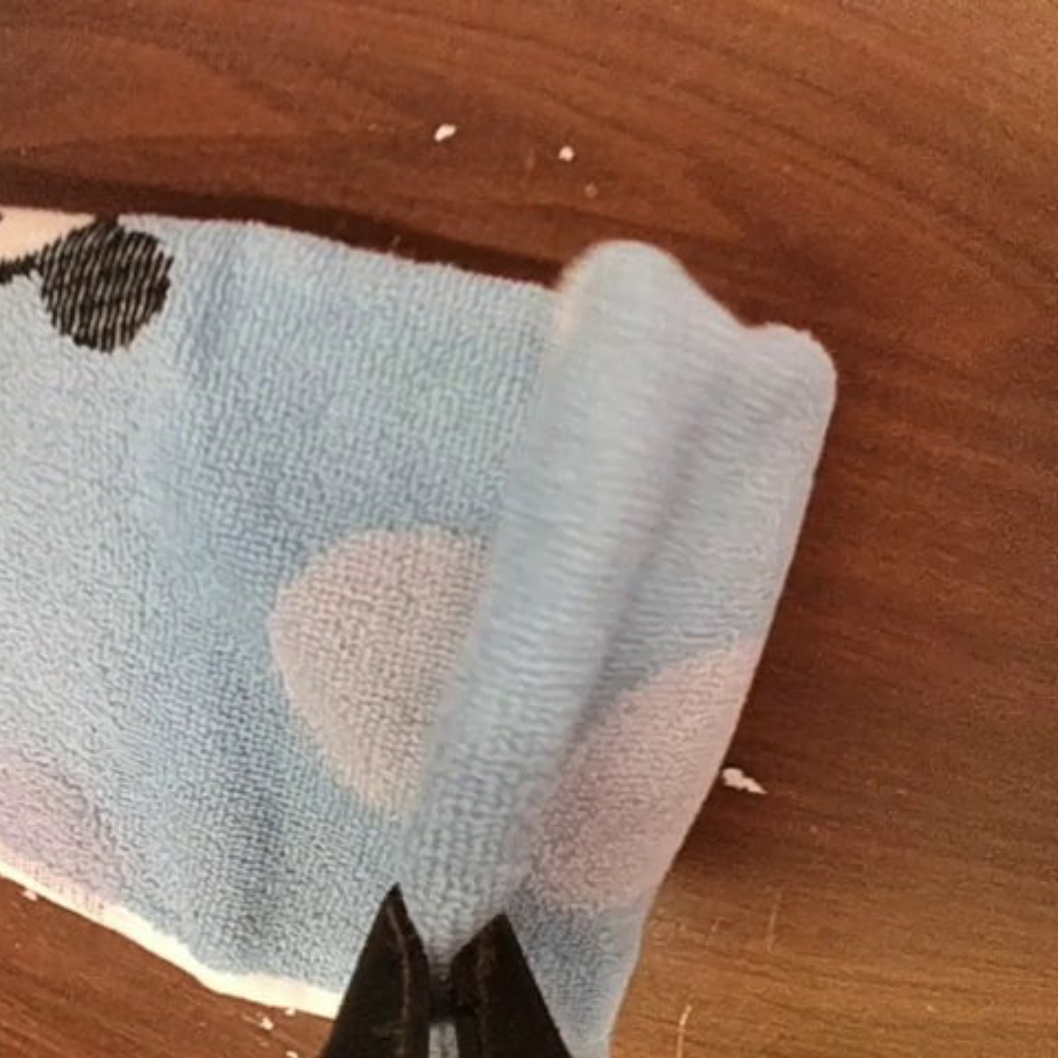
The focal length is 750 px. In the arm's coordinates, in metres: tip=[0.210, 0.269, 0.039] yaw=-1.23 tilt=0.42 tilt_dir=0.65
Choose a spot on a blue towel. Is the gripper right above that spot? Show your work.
Blue towel: at (305, 574)
Going straight down, the gripper lands at: (444, 924)
Gap right in the image ≈ -0.022 m
Gap up in the image ≈ 0.047 m
Image right, in the arm's axes = (cos(yaw), sin(yaw)) = (cos(-1.23), sin(-1.23)) = (0.334, -0.942)
Image up, in the arm's axes = (-sin(yaw), cos(yaw)) = (0.942, 0.334)
Move = gap right × image right + gap up × image up = -0.022 × (0.334, -0.942) + 0.047 × (0.942, 0.334) = (0.037, 0.036) m
Target = tip + move = (0.210, 0.269) + (0.037, 0.036) = (0.247, 0.305) m
Length of the move = √(0.037² + 0.036²) = 0.052 m
Lined up (within 0.02 m)? 0.052 ≥ 0.02, so no
